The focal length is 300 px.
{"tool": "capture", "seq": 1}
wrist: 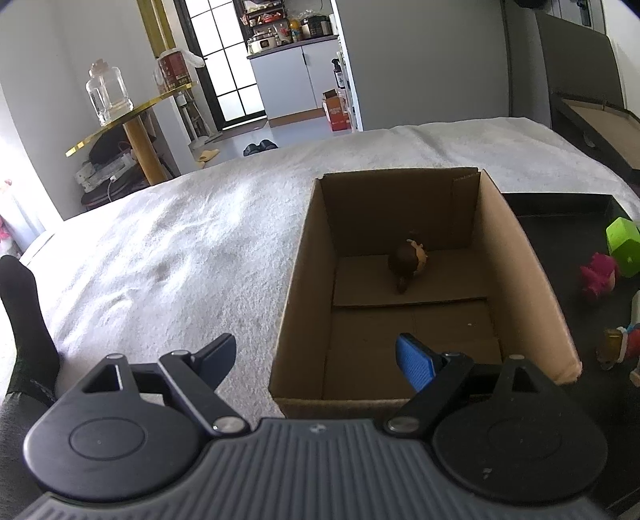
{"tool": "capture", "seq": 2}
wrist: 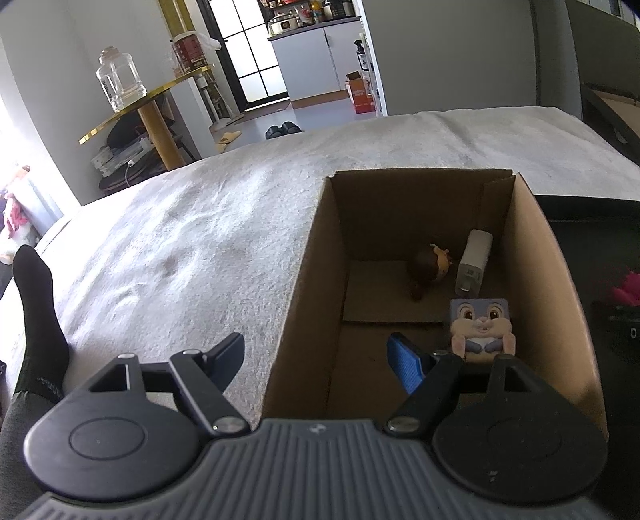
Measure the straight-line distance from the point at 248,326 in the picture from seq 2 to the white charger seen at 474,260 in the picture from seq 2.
about 19.7 cm
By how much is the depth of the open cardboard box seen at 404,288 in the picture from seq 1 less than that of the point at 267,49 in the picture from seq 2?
214.9 cm
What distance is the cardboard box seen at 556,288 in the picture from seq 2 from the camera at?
about 12.1 cm
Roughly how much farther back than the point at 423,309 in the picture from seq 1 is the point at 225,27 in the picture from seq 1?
about 196.2 cm
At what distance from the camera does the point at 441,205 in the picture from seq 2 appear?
about 20.8 cm
